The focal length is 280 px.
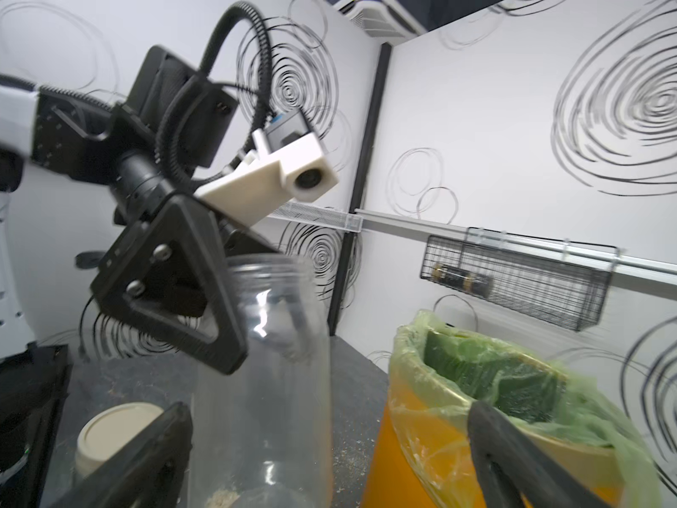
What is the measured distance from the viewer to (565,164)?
57.2 centimetres

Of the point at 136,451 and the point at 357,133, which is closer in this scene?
the point at 136,451

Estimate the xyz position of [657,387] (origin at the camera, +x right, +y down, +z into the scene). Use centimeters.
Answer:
(51.8, 20.1, 47.4)

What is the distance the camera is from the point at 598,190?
1.750ft

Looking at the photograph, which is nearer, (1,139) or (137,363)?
(1,139)

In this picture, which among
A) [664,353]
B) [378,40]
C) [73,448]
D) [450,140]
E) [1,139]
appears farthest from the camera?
[378,40]

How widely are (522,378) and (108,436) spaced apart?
0.495 meters

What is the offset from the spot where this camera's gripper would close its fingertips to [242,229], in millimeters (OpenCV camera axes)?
(-62, -66, 92)

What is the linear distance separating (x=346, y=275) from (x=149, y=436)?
0.973 m

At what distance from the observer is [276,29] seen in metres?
0.745

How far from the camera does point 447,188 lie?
30.30 inches

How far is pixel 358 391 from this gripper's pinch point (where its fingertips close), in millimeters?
659

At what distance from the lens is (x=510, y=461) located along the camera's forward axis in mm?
76

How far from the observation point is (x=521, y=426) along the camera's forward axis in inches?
8.73

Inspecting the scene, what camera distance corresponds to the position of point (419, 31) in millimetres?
868

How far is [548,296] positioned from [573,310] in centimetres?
4.4

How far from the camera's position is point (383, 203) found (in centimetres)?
95.0

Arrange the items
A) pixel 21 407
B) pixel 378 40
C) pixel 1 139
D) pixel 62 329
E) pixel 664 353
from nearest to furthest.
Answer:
1. pixel 1 139
2. pixel 21 407
3. pixel 664 353
4. pixel 62 329
5. pixel 378 40

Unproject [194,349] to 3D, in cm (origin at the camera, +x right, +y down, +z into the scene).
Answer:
(-6.5, 4.0, 12.6)

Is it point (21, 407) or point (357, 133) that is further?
point (357, 133)

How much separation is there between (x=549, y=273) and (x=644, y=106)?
299 millimetres

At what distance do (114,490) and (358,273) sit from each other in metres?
0.975

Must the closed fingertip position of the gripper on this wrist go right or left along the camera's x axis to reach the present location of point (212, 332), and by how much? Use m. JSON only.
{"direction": "left", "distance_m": 0.057}

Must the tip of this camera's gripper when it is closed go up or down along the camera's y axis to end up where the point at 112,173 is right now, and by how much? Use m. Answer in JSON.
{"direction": "up", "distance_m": 0.108}

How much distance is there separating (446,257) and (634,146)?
1.212ft

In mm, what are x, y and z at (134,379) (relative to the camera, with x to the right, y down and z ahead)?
(-409, 235, 559)

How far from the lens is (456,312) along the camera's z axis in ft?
2.434
